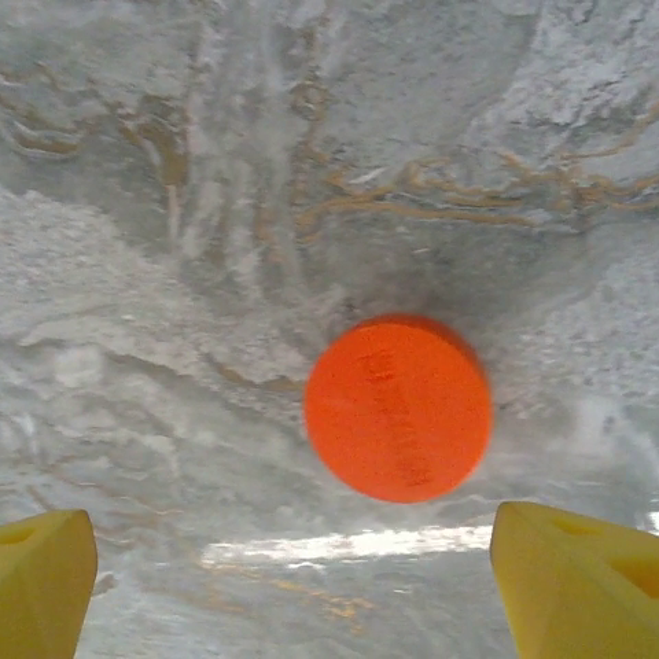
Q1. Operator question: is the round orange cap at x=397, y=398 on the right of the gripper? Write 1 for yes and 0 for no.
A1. 1

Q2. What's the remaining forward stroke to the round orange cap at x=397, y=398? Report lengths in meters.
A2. About 0.051 meters.

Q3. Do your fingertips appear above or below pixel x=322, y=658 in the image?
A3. Above.

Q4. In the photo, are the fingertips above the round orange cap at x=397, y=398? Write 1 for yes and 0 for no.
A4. 0.

